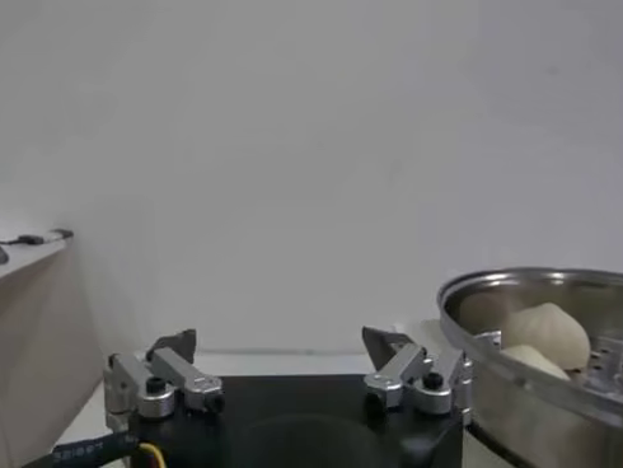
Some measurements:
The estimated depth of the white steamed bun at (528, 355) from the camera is 12.6 inches.
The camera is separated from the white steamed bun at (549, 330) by 15.5 inches.
